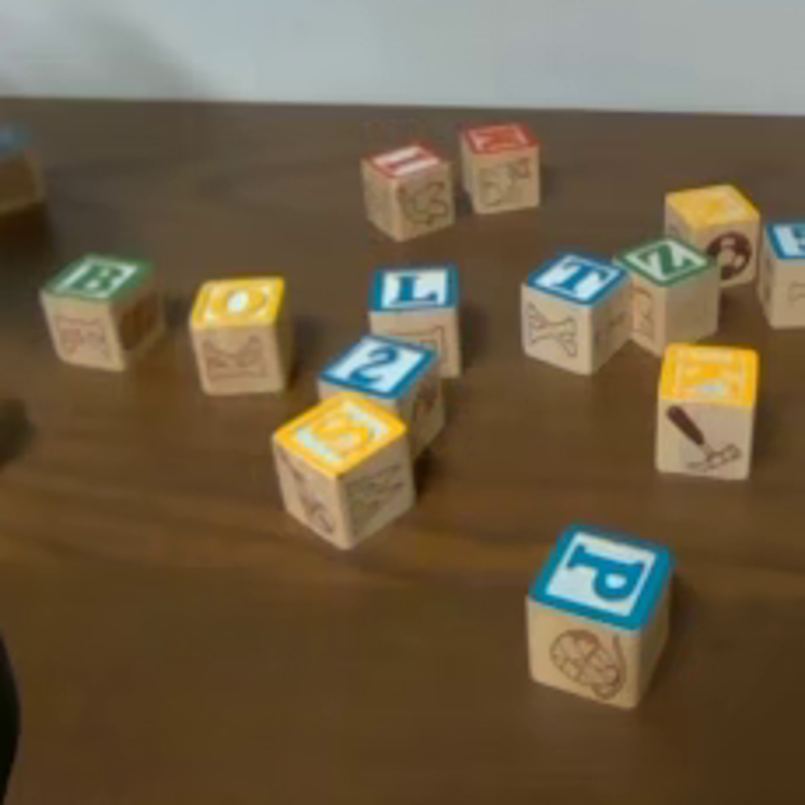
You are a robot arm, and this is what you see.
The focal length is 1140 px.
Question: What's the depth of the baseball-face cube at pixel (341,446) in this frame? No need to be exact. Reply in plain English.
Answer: It's roughly 33 cm from the lens.

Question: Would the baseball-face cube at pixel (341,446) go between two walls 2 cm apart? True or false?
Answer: false

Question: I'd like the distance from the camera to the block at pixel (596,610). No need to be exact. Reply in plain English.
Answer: It's roughly 28 cm from the lens.

